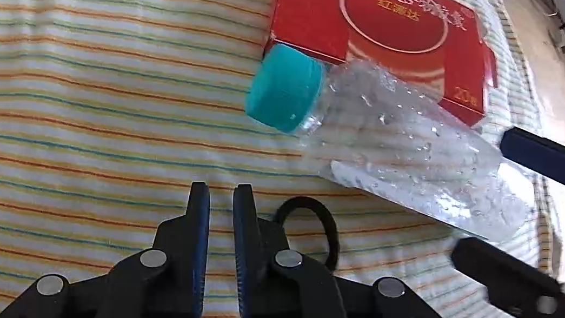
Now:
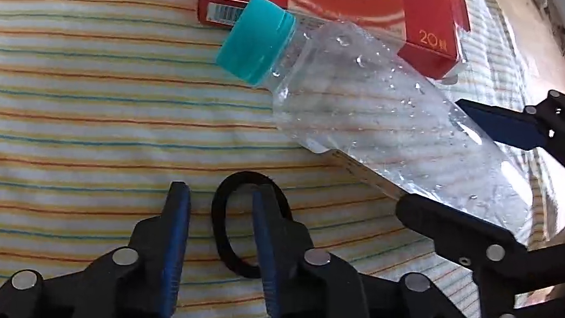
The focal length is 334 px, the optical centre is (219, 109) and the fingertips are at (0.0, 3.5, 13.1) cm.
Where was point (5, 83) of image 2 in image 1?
[79, 96]
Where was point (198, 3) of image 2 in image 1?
[266, 43]
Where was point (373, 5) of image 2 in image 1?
[419, 61]
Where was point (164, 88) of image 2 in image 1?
[234, 116]
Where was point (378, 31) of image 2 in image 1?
[421, 86]
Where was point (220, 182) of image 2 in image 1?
[280, 206]
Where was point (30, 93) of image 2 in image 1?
[107, 109]
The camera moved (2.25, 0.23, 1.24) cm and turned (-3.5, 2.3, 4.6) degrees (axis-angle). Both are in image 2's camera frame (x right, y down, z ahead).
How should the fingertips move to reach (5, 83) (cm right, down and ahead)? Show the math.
In image 1: (79, 96)
Lens distortion: too large to triangulate
Estimated depth ≈ 11.4 cm
Right of the camera ≈ -8.6 cm
Down from the camera ≈ -1.0 cm
From the fingertips = (right, down, depth) - fingertips = (-8.6, -1.0, 11.4) - (0.0, 3.5, 13.1) = (-8.6, -4.5, -1.7) cm
Would the fingertips close on that exact spot? no
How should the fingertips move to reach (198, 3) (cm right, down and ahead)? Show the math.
In image 1: (266, 43)
Lens distortion: small
With the camera's turn undone = (266, 43) rotated by (3.5, -2.3, -4.6) degrees = (247, 19)
Parallax in x = 247 - 198 = 49 px
Pixels from centre = 247 - 219 = 28 px
Depth = (focal length × move right - pixels from centre × move ahead) / parallax = (334 × 2.25 - 28 × 1.24) / 49 = (751.5 - 34.72) / 49 = 716.78 / 49 = 14.6 cm
Right of the camera ≈ -1.0 cm
Down from the camera ≈ -4.8 cm
From the fingertips = (right, down, depth) - fingertips = (-1.0, -4.8, 14.6) - (0.0, 3.5, 13.1) = (-1.0, -8.3, 1.5) cm
Would the fingertips close on that exact spot? no
